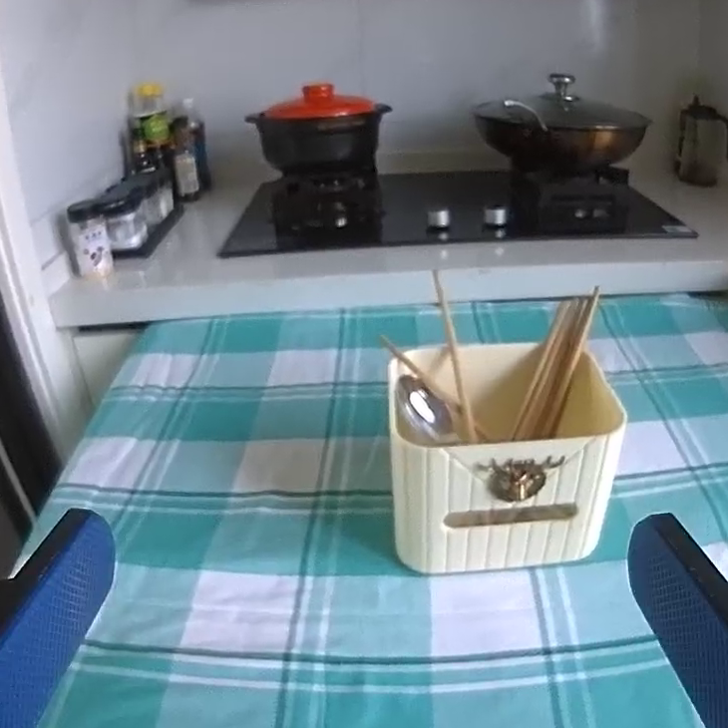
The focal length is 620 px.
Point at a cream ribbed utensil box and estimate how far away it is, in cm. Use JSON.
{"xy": [481, 507], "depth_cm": 40.6}
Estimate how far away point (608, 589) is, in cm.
41.0
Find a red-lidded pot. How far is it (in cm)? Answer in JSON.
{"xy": [325, 129], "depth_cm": 94.3}
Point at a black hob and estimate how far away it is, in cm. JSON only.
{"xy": [298, 213], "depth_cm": 100.1}
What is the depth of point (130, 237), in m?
0.918
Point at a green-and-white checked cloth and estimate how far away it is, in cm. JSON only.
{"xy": [275, 709], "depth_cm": 34.4}
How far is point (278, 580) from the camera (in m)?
0.443
